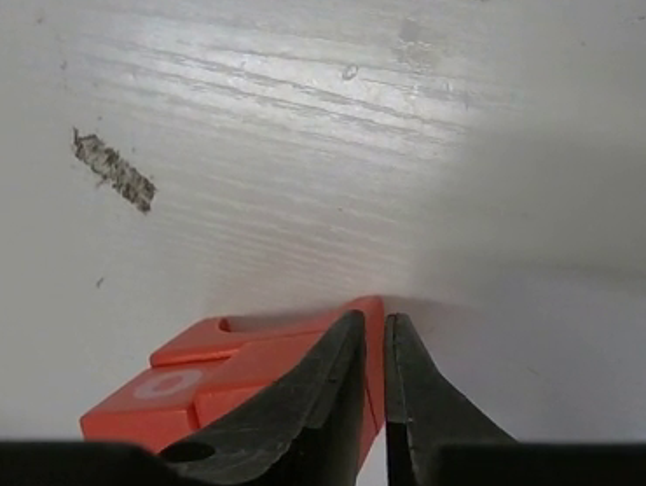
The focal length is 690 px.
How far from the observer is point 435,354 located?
19.6 centimetres

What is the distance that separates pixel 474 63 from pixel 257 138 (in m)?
0.064

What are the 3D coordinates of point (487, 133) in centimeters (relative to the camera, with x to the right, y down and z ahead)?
(4.4, -2.9, 17.7)

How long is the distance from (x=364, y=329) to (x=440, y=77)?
8.1 centimetres

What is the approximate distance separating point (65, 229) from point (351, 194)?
0.093 m

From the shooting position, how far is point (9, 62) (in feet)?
0.703

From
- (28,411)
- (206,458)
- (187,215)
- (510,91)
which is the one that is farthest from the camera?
(28,411)

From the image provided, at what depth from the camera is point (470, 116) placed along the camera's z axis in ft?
0.583

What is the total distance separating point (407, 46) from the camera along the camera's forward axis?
179mm

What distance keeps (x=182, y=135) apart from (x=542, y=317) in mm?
115

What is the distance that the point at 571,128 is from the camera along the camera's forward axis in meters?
0.171

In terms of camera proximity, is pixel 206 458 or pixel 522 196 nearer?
pixel 206 458

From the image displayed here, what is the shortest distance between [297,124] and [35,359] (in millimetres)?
121

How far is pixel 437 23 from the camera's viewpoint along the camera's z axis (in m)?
0.175

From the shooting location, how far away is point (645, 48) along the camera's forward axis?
16.1 cm

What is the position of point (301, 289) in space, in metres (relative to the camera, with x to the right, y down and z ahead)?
(-0.006, 0.014, 0.204)

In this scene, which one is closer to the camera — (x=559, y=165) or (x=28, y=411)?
(x=559, y=165)

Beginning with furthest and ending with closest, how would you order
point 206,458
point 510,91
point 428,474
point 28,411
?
1. point 28,411
2. point 510,91
3. point 206,458
4. point 428,474

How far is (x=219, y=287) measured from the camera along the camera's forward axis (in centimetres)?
21.1

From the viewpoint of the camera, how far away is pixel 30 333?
0.235 m

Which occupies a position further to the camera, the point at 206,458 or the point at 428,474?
the point at 206,458

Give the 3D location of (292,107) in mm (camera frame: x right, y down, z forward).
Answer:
(-8, -37, 192)

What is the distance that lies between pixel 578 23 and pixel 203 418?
130mm
